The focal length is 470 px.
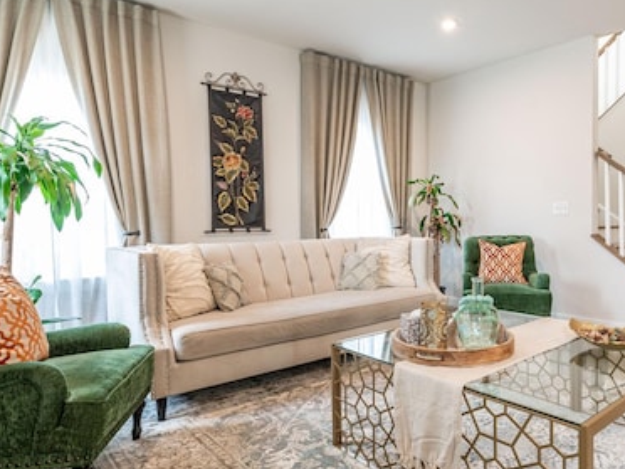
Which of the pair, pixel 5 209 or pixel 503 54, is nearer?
pixel 5 209

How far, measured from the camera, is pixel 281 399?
9.16 ft

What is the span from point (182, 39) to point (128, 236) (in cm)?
165

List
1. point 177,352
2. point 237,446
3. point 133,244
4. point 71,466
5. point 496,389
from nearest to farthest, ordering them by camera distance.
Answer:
1. point 496,389
2. point 71,466
3. point 237,446
4. point 177,352
5. point 133,244

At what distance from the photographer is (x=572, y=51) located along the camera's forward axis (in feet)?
13.5

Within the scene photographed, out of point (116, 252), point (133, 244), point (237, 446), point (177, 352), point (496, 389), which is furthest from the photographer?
point (133, 244)

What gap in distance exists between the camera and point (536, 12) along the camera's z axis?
3511 millimetres

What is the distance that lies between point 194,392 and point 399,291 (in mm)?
1583

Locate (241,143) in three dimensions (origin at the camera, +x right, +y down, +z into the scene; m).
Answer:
(-0.59, -0.80, 4.40)

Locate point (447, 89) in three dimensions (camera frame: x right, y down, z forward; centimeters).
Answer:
(161, -170, 541)

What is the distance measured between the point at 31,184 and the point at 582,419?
9.53ft

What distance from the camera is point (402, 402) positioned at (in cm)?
169

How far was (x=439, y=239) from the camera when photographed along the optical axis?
5061mm

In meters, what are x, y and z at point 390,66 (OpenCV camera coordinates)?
(0.87, -1.80, 5.04)

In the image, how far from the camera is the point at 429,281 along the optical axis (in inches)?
153

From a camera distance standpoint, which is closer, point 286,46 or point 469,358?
point 469,358

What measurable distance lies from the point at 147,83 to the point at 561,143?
11.9 ft

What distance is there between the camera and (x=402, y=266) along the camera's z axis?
388 cm

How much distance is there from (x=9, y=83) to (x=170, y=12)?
4.14 feet

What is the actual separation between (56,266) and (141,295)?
1206 mm

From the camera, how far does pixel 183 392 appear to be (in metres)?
2.72

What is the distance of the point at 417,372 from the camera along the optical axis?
5.45ft

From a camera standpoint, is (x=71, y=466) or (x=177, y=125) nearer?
(x=71, y=466)
